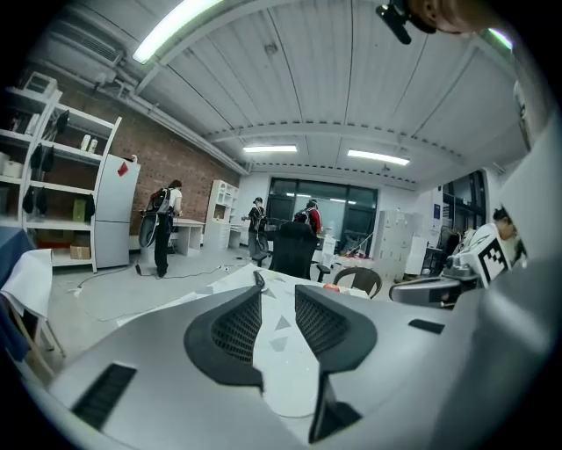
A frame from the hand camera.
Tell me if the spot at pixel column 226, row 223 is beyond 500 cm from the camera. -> No.
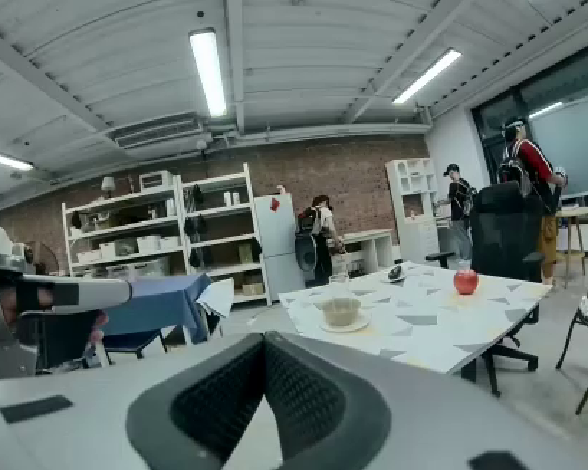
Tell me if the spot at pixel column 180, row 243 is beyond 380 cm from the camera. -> No.
